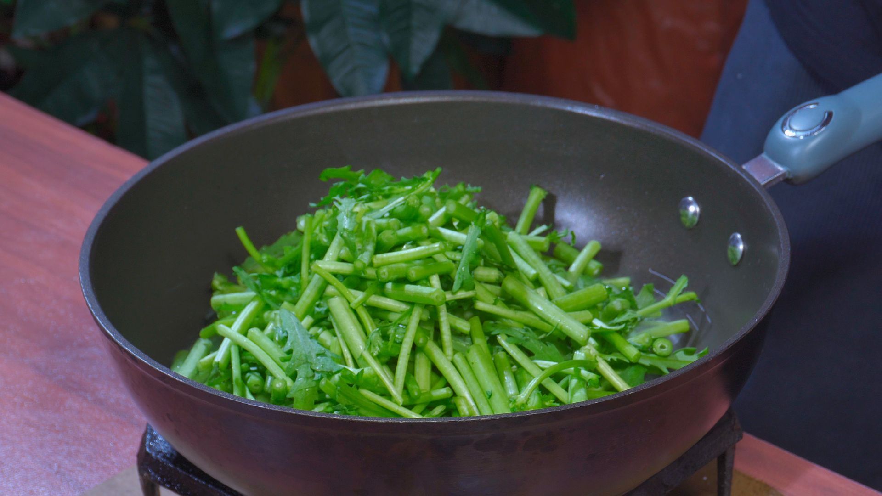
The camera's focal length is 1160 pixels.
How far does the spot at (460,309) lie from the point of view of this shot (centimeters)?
The spot at (460,309) sits about 53.3 cm away.
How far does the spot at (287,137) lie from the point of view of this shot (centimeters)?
The spot at (287,137) sits about 62.6 cm away.
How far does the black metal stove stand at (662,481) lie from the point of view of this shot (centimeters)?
The black metal stove stand at (662,481) sits about 50.3 cm away.
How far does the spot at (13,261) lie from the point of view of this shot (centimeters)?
The spot at (13,261) sits about 69.7 cm away.
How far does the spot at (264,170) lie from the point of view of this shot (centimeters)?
The spot at (264,170) sits about 62.4 cm away.
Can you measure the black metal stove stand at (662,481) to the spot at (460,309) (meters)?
Roughly 0.118 m in a straight line.
